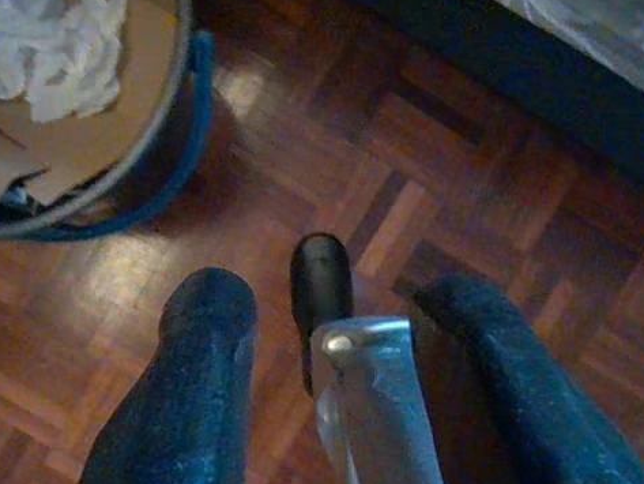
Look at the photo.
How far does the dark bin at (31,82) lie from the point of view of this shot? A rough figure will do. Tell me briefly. 47 cm from the camera.
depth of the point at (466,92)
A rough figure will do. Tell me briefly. 67 cm.
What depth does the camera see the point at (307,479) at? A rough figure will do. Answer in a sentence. That's 66 cm.
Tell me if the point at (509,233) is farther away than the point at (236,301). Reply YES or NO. YES
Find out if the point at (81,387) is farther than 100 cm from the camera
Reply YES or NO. NO
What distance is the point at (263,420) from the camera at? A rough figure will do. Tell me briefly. Roughly 65 cm.
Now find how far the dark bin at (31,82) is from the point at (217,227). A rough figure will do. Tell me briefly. Around 25 cm, point to point.
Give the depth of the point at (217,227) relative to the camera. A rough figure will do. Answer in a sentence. That's 65 cm.
